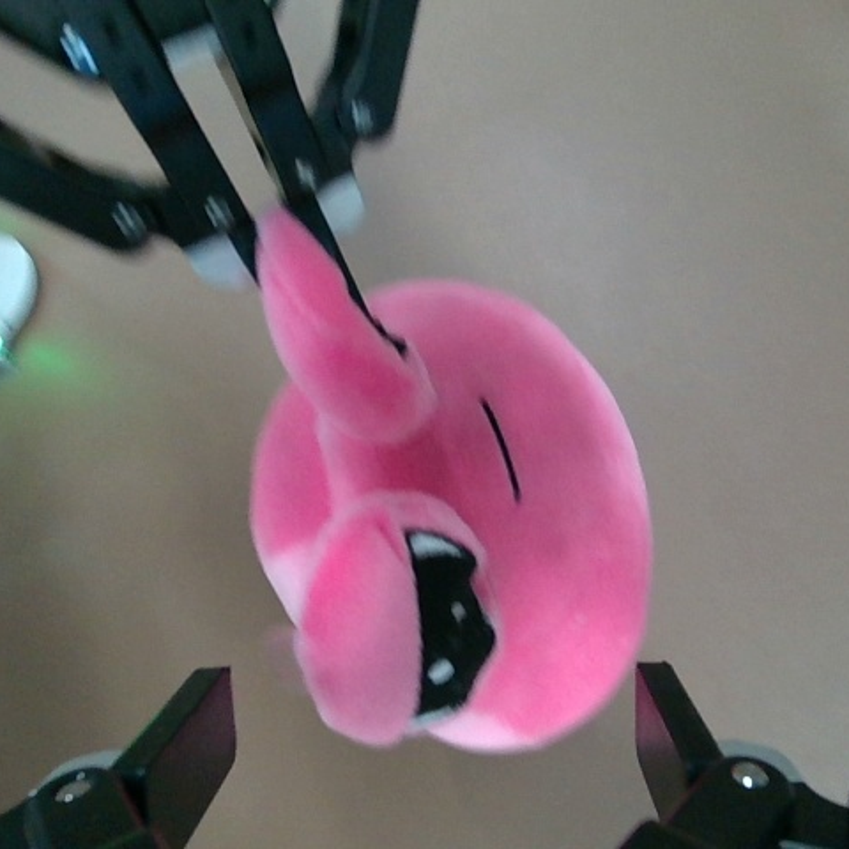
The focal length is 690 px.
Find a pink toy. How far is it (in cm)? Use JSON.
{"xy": [450, 508], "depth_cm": 19.7}
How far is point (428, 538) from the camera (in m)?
0.17
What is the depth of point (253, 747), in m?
0.60
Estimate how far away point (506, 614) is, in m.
0.21
